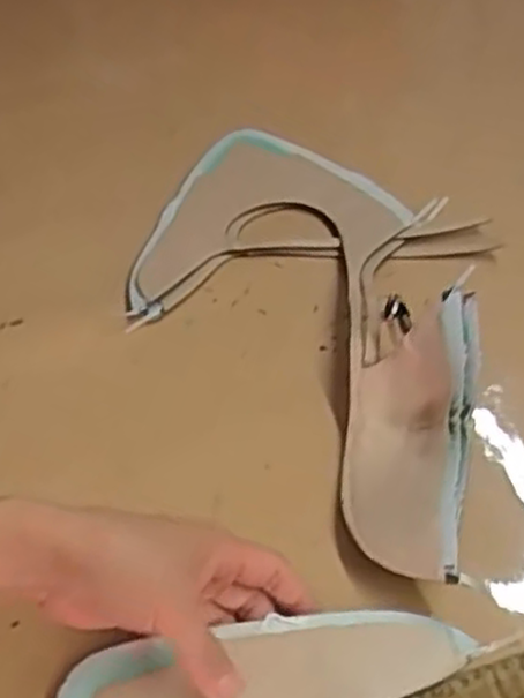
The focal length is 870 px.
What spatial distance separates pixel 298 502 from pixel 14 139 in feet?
1.360

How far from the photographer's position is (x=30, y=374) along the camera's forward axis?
59.7 cm

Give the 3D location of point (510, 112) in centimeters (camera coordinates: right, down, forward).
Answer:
(28.9, -27.6, 98.0)

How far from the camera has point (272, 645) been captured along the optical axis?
44.8cm

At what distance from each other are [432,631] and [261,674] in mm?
91

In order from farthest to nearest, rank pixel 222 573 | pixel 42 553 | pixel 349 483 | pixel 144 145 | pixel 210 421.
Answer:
pixel 144 145 > pixel 210 421 > pixel 349 483 > pixel 222 573 > pixel 42 553

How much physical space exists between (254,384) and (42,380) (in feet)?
0.460

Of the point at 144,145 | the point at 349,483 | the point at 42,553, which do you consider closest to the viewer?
the point at 42,553

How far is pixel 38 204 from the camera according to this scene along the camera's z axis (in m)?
0.686

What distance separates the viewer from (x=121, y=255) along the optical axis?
0.635 m

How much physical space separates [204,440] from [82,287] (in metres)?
0.148

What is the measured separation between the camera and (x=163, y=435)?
0.569 meters

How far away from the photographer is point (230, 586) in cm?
46.1

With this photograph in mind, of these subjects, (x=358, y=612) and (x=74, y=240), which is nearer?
(x=358, y=612)

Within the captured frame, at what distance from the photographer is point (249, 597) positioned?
46.5 centimetres

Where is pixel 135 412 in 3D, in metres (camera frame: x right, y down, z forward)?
(-0.081, 0.041, 0.579)

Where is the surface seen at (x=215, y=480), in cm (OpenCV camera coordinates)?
(-2.8, 8.1, 54.5)

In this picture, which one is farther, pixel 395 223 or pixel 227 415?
pixel 395 223

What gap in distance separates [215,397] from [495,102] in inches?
24.95

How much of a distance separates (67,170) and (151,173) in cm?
7.4

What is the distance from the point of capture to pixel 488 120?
101.8 centimetres

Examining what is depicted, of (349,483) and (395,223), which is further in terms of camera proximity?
(395,223)

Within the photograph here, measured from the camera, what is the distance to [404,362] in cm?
52.5
